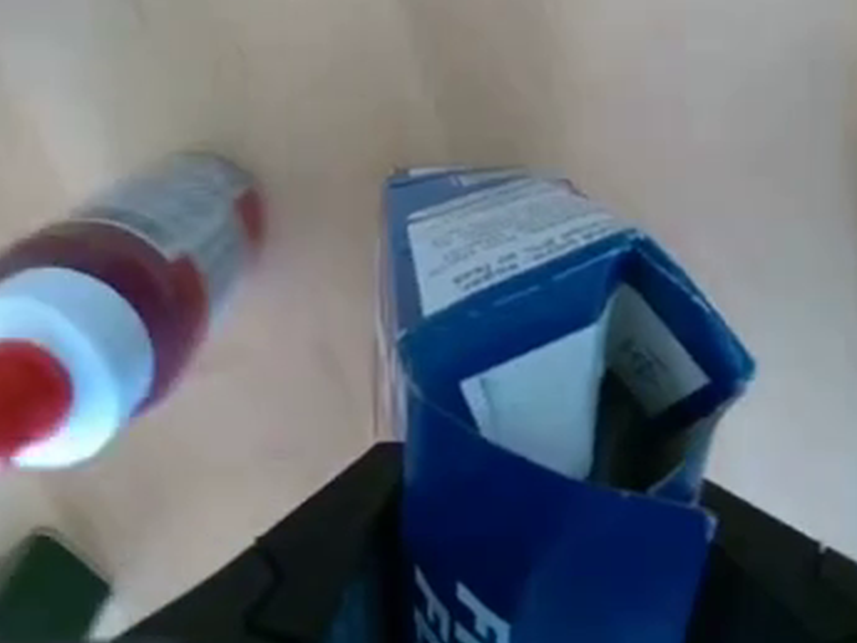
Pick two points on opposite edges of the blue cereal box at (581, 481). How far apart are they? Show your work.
Actual size ~ 2.9 cm
Endpoints: (406, 481), (699, 481)
Apparent size = 699 - 406 = 293 px
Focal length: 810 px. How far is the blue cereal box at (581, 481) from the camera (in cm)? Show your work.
Depth = focal length * actual size / apparent size = 810 * 2.9 / 293 = 8.0 cm
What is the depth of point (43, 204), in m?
0.201
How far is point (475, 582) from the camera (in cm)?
7.3
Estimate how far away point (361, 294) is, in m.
0.211
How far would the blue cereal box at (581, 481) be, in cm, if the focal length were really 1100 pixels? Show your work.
Depth = focal length * actual size / apparent size = 1100 * 2.9 / 293 = 10.9 cm
